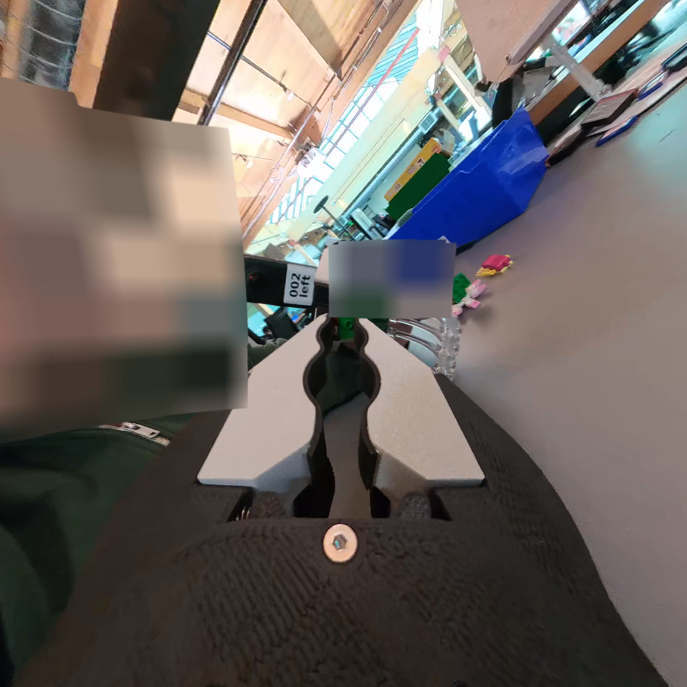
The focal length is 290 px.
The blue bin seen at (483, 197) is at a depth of 16.1 in.
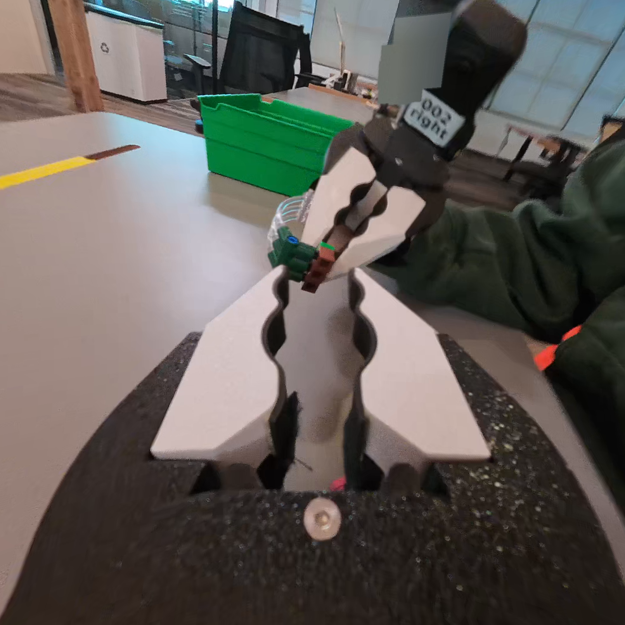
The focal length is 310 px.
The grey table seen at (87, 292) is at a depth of 9.8 in.
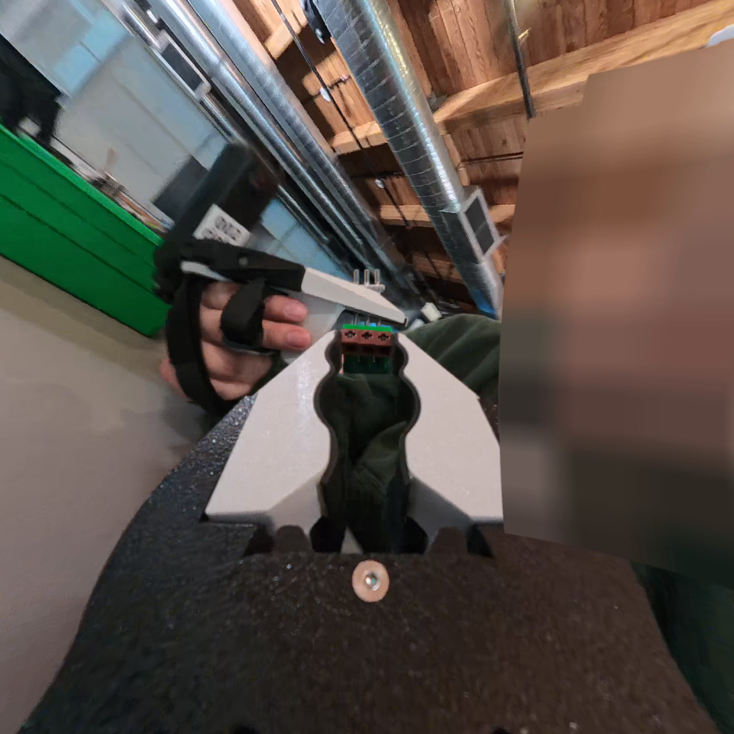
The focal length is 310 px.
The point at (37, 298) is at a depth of 11.2 in.
